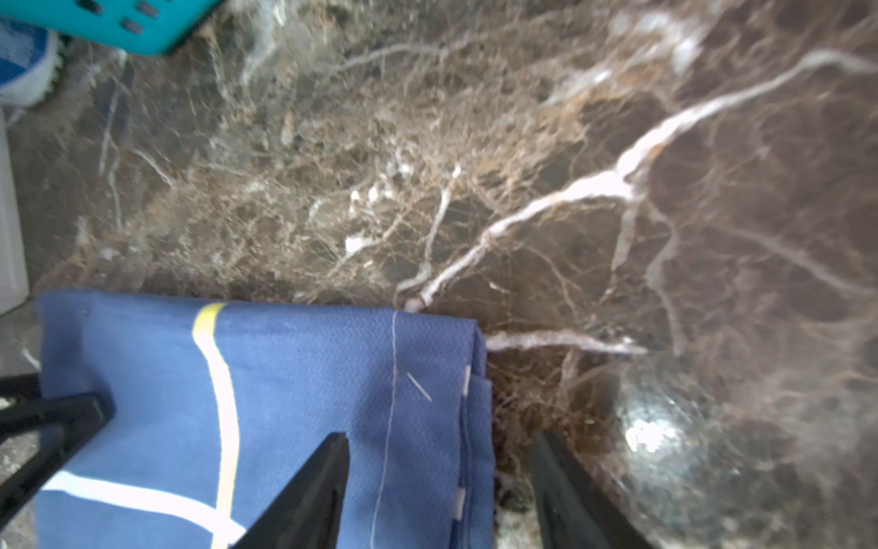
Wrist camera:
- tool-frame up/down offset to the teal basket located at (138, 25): Up by 118 mm.
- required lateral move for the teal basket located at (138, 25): Left.
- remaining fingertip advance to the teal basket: 98 mm.
